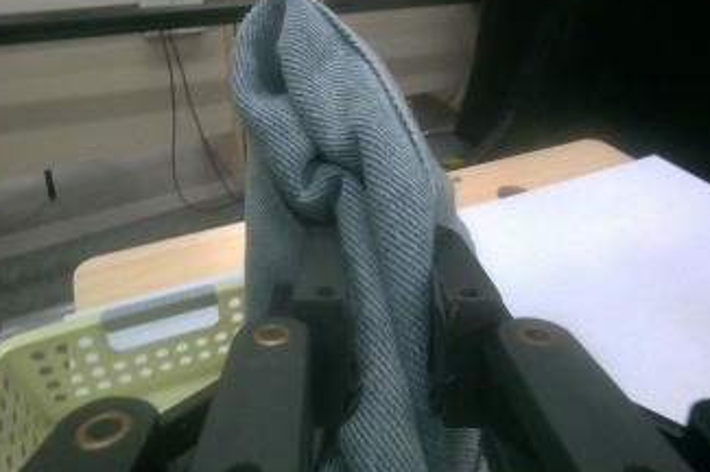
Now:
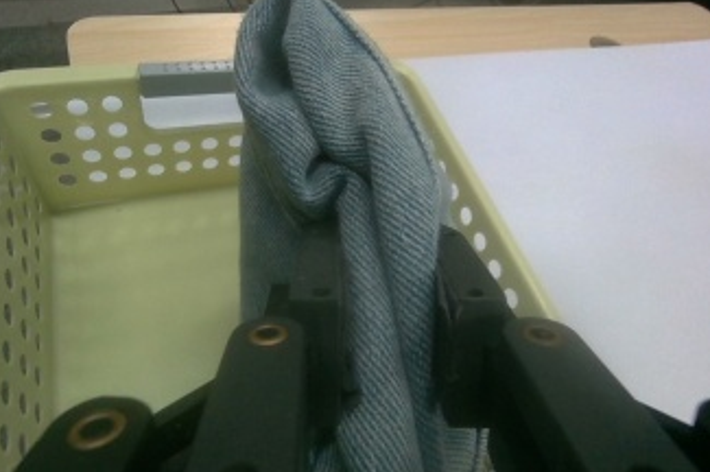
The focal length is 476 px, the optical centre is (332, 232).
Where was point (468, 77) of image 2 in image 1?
hidden
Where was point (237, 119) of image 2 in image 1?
[179, 332]
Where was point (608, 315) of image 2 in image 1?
hidden
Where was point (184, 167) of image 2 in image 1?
[146, 372]
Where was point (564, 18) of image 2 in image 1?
[475, 177]
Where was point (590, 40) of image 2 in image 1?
[498, 191]
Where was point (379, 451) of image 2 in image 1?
moved
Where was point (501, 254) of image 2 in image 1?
hidden
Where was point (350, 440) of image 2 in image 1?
moved
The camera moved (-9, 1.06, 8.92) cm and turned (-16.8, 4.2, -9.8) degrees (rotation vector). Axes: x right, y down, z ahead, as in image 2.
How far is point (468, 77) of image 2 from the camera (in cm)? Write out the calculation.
Match in image 1: hidden, so can't triangulate
Depth by eye: about 41.1 cm
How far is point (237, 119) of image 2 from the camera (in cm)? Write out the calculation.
Match in image 1: (179, 332)
Lens distortion: small
Without the rotation = (179, 332) rotated by (16.8, -4.2, 9.8) degrees = (138, 161)
Shift in x = 138 - 237 = -99 px
Pixels from centre = 138 - 332 = -194 px
Depth = (focal length * move right - pixels from centre * move ahead) / shift = (476 * (-9) - (-194) * 8.92) / (-99) = (-4284 - (-1730.48)) / (-99) = -2553.52 / (-99) = 25.8 cm
